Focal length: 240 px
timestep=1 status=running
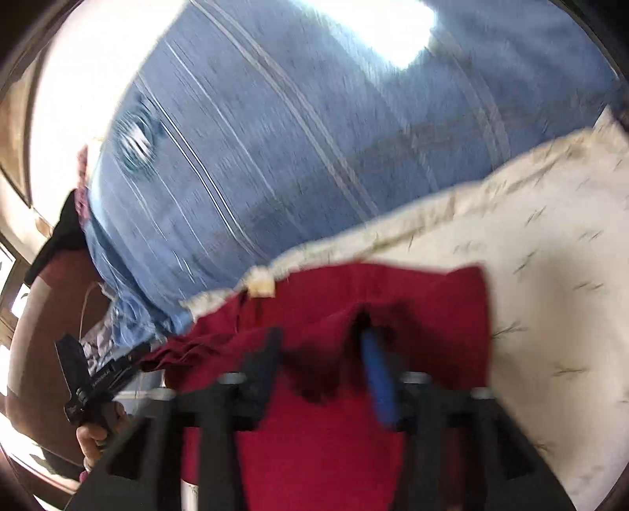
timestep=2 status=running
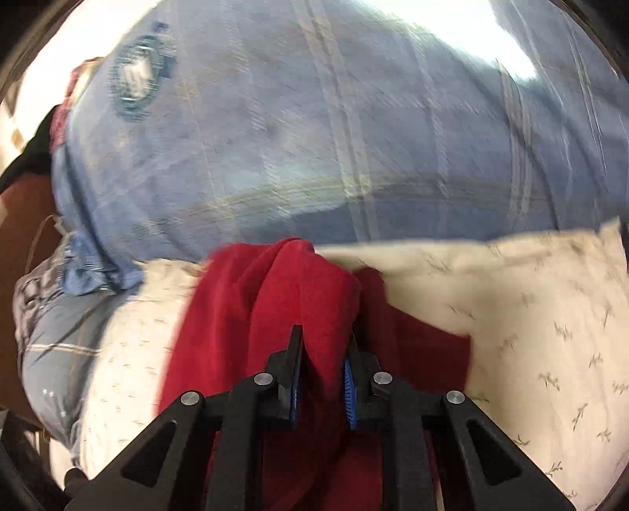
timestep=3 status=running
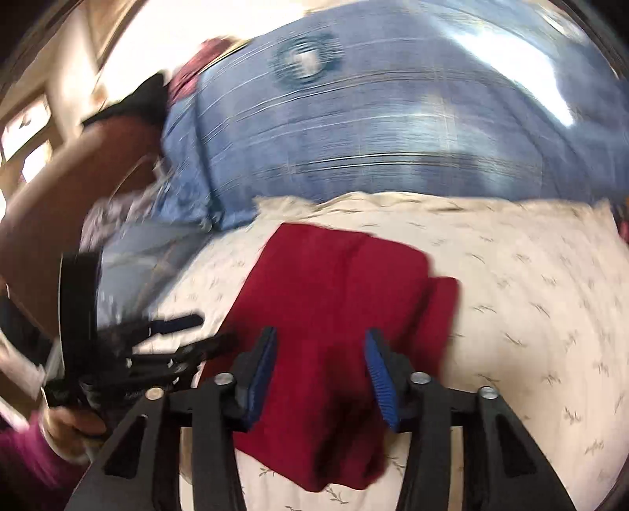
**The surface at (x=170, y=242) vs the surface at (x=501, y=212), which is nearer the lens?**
the surface at (x=501, y=212)

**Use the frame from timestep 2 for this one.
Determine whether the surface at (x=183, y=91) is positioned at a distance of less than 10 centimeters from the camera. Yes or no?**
no

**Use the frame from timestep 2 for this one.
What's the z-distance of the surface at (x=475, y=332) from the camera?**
14.2 centimeters

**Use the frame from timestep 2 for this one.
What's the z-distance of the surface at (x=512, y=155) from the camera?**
12.4 centimeters

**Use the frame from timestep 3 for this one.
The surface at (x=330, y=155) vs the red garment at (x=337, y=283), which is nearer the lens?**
the red garment at (x=337, y=283)

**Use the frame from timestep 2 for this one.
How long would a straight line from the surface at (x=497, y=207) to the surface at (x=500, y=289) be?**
6.7 centimeters

